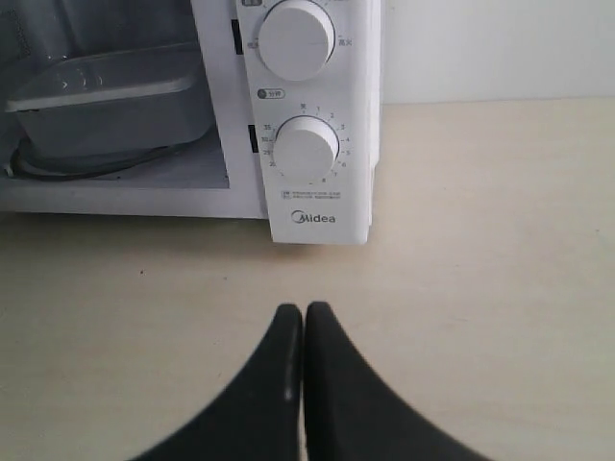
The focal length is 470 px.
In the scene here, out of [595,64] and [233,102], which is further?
[595,64]

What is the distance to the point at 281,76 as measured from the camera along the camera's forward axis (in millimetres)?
302

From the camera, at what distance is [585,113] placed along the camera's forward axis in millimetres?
582

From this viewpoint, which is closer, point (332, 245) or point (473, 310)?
point (473, 310)

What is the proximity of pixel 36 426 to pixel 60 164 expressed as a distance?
0.267 meters

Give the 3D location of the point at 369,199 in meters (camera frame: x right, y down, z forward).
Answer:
(0.051, -0.009, 0.380)

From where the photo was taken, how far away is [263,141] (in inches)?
13.70

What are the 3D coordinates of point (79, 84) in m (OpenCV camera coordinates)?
(-0.221, -0.123, 0.466)

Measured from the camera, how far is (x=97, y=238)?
18.11 inches

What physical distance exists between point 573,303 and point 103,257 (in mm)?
388

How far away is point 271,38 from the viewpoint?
288mm

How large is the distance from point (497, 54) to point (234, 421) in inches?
24.44

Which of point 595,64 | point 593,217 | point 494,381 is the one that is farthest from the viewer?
point 595,64

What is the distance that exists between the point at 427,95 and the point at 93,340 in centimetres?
49.7

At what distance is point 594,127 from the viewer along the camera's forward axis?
55.3cm

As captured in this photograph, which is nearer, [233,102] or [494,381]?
[494,381]

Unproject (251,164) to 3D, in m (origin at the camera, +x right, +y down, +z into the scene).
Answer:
(-0.045, -0.037, 0.389)

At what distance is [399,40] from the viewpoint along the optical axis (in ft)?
1.971

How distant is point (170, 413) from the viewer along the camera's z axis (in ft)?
0.978

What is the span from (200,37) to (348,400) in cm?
30.0

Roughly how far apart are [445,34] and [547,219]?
28.1cm

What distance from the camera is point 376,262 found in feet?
1.298

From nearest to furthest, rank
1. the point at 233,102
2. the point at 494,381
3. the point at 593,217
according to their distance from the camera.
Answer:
1. the point at 494,381
2. the point at 233,102
3. the point at 593,217
